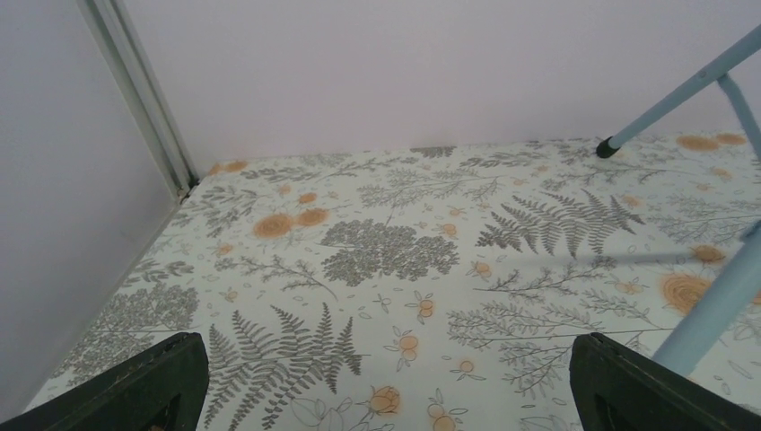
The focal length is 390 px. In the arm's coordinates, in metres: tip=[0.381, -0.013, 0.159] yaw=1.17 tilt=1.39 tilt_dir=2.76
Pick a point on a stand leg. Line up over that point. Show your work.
Stand leg: at (733, 291)
Spot straight below the gripper: below the picture
Gap right in the picture: about 0.135 m
Gap up in the picture: about 0.052 m
Picture right, in the arm's axes = (cos(yaw), sin(yaw)) = (cos(1.17), sin(1.17)) = (0.390, 0.921)
Picture up, in the arm's axes = (-sin(yaw), cos(yaw)) = (-0.921, 0.390)
Move = gap right * picture right + gap up * picture up = 0.135 * (0.390, 0.921) + 0.052 * (-0.921, 0.390) = (0.005, 0.145) m
New position = tip + move = (0.381, -0.013) + (0.005, 0.145) = (0.386, 0.132) m
Distance to move = sqrt(0.005^2 + 0.145^2) = 0.145 m
Lined up before moving (within 0.02 m)? 0.145 >= 0.02, so no
